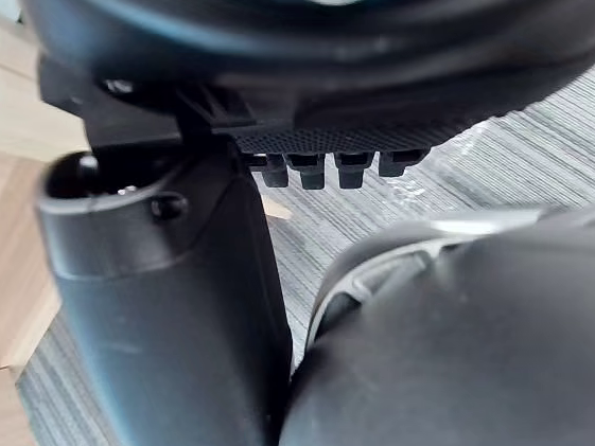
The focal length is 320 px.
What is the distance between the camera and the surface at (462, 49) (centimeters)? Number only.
4.5
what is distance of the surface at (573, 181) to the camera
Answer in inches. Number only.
19.2
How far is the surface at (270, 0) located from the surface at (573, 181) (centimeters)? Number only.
63.5
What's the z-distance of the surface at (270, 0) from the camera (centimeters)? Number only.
4.1
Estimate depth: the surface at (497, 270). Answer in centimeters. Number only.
7.0
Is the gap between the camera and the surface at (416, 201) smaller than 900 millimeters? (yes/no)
Yes
